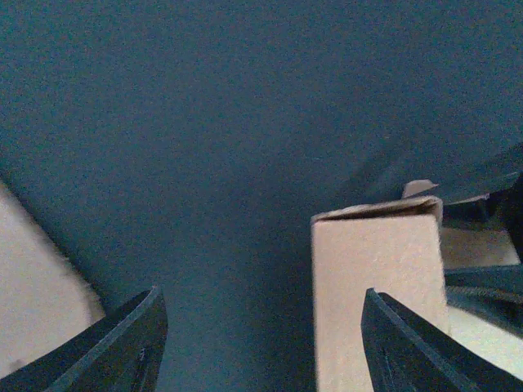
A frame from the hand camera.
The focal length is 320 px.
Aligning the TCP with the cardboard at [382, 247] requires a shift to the right.
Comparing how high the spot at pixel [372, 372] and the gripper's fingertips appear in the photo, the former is lower.
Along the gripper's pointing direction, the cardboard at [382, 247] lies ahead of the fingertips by 4.3 centimeters.
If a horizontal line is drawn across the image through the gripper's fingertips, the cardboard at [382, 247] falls above it.
